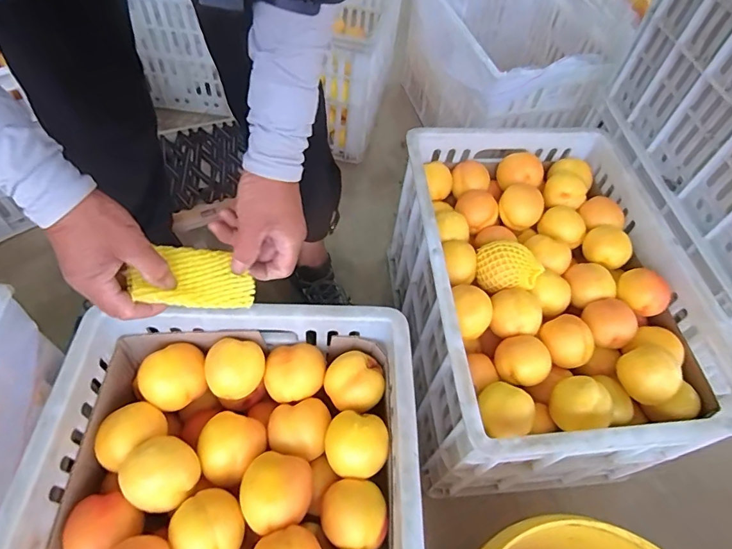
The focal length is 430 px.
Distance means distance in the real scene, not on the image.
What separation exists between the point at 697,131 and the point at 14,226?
47.09 inches

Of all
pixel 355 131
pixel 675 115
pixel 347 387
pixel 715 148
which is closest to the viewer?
pixel 347 387

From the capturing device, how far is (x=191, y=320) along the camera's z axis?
482 mm

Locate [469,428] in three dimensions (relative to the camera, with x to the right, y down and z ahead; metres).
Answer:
(0.103, 0.153, 0.433)

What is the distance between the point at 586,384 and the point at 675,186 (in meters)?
0.359

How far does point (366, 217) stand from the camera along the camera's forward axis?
40.08 inches

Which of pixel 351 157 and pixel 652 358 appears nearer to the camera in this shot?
pixel 652 358

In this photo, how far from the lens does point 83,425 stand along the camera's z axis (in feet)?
1.447

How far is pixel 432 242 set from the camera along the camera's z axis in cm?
57.0

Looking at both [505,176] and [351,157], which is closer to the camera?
[505,176]

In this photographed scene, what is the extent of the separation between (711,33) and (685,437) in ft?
1.728

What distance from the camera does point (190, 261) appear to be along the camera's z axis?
40.0 cm

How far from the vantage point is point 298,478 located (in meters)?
0.429

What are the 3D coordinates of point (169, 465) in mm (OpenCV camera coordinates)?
(-191, 186, 421)

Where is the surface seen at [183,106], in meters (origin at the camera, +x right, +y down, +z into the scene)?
(-0.475, -0.436, 1.129)

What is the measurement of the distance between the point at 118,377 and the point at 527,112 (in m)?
0.887

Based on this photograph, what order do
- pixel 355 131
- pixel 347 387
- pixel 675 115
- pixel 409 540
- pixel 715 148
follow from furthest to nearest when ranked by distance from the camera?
pixel 355 131 > pixel 675 115 > pixel 715 148 > pixel 347 387 > pixel 409 540

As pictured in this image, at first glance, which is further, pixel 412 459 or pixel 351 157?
pixel 351 157

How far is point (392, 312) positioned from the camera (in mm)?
494

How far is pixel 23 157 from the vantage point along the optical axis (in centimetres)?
29.2

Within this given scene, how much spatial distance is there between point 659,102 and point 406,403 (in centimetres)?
63.0

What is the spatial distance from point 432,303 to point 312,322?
0.189 metres

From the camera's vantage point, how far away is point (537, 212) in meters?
0.670
